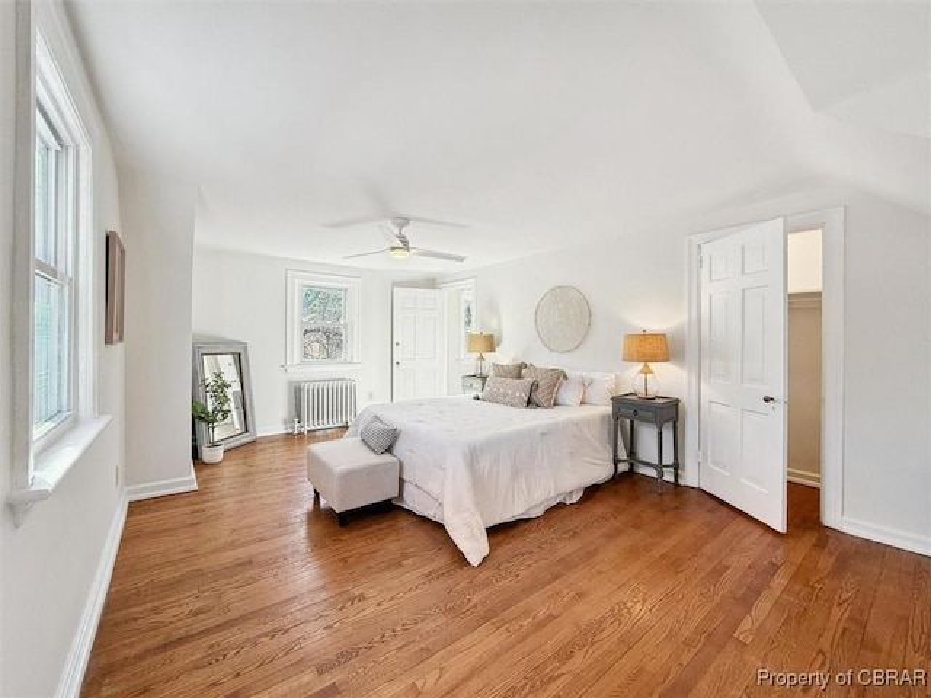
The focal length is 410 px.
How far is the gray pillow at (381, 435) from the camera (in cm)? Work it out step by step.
Edge pixels: (361, 427), (394, 445)
Physical span: about 28.1 cm
Span in the image = sqrt((394 - 361)^2 + (445 - 427)^2) = 38 px
Depth = focal length * physical span / span in the image = 410 * 28.1 / 38 = 303.2 cm
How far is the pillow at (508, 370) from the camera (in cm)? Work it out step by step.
Edge pixels: (490, 367), (524, 367)
Physical span: about 36.8 cm
Span in the image = 524 - 490 = 34 px
Depth = focal length * physical span / span in the image = 410 * 36.8 / 34 = 443.8 cm
